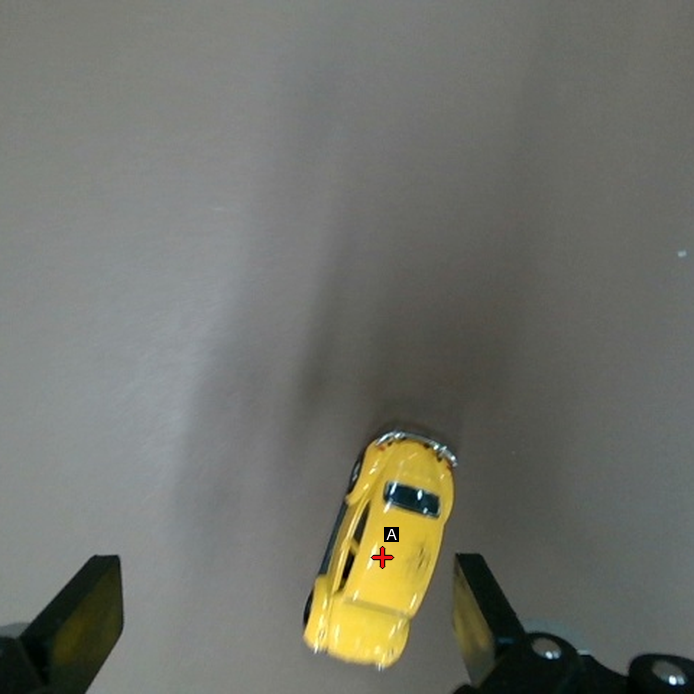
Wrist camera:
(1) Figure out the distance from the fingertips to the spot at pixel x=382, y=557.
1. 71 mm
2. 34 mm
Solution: 1
